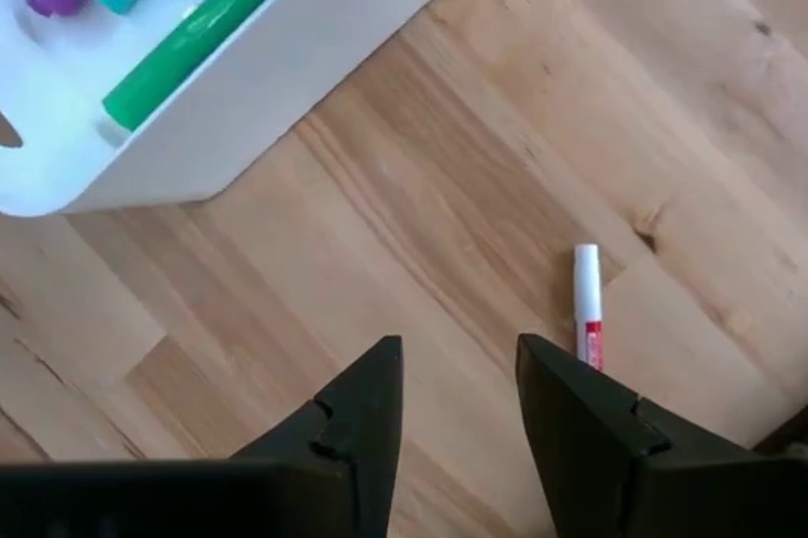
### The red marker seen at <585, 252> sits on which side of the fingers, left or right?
Right

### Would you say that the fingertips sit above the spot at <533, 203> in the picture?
No

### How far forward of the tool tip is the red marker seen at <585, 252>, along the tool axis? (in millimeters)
About 88 millimeters

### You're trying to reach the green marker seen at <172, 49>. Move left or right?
Left

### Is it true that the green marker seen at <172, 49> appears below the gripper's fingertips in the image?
No

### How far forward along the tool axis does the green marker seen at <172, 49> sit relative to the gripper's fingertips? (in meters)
About 0.113 meters

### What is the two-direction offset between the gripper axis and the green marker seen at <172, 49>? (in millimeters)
107 millimeters left, then 69 millimeters up

